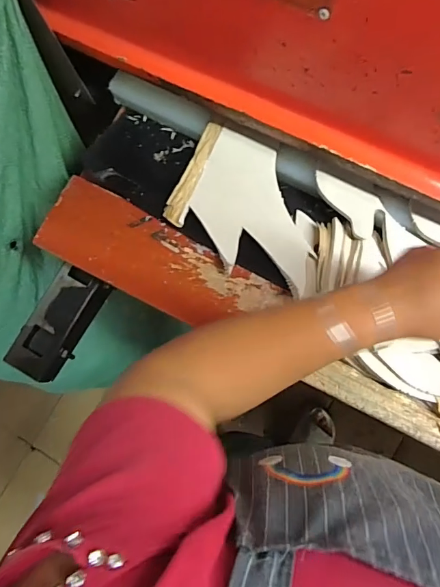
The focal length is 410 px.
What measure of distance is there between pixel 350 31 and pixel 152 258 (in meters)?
0.332

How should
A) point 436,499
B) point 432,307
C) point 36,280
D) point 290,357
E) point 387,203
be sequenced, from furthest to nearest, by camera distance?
point 36,280 → point 387,203 → point 290,357 → point 432,307 → point 436,499

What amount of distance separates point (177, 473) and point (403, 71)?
1.211 ft

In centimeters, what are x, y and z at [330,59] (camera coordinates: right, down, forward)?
(10.1, -21.5, 37.9)

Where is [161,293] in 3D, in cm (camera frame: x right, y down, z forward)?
(-7.6, 0.0, 54.0)

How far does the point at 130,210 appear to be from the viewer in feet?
1.847

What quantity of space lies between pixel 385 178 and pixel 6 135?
47.3cm

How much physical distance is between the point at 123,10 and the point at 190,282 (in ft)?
1.053

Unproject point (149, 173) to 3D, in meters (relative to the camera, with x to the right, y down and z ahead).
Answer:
(-0.099, -0.169, 0.581)

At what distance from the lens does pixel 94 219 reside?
560mm

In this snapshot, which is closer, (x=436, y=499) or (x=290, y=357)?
(x=436, y=499)

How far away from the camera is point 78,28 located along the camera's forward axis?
0.515m

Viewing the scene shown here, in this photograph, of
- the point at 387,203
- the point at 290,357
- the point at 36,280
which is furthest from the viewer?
the point at 36,280

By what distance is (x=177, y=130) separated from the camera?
0.602m

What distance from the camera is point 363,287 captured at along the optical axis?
0.345 metres

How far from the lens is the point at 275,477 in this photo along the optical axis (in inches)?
10.95

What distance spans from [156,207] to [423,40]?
355 millimetres

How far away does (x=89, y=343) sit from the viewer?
0.938 meters

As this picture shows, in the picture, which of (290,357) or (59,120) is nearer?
(290,357)

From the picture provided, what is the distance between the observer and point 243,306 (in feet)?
1.722

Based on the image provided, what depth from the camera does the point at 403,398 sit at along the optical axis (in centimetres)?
45.5

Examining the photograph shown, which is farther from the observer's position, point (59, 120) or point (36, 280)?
point (36, 280)

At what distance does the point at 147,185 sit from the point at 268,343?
31.3cm
